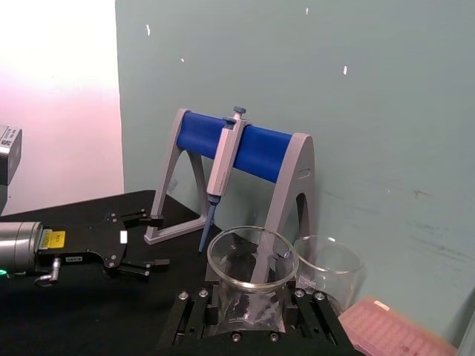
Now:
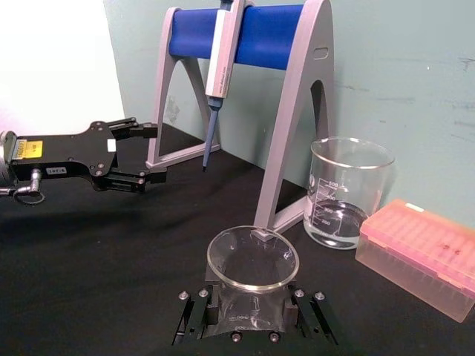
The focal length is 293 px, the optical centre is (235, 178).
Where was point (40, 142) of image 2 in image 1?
[63, 232]
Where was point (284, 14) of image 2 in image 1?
[276, 138]
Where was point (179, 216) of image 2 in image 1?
[173, 296]
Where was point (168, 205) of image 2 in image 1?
[163, 283]
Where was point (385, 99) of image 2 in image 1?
[357, 208]
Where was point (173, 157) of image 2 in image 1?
[170, 232]
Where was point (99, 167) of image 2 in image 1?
[112, 259]
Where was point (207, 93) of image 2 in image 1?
[208, 191]
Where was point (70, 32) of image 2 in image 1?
[85, 103]
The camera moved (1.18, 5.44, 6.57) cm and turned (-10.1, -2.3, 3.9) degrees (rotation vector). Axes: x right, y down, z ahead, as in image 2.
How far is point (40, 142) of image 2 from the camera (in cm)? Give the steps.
Same point in image 1: (63, 232)
Lens distortion: small
Corrected for the turn = (63, 232) rotated by (10.1, 2.3, -3.9) degrees = (84, 190)
Shift in y = 190 - 142 = 48 px
Pixels from centre = 190 - 178 = 12 px
Depth = (focal length * move down - pixels from centre * move ahead) / shift = (293 * 5.44 - 12 * 6.57) / 48 = (1593.92 - 78.84) / 48 = 1515.08 / 48 = 31.6 cm
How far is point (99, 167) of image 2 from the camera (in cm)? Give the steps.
Same point in image 1: (112, 259)
Lens distortion: small
Corrected for the turn = (112, 259) rotated by (10.1, 2.3, -3.9) degrees = (133, 212)
Shift in y = 212 - 167 = 45 px
Pixels from centre = 212 - 178 = 34 px
Depth = (focal length * move down - pixels from centre * move ahead) / shift = (293 * 5.44 - 34 * 6.57) / 45 = (1593.92 - 223.38) / 45 = 1370.54 / 45 = 30.5 cm
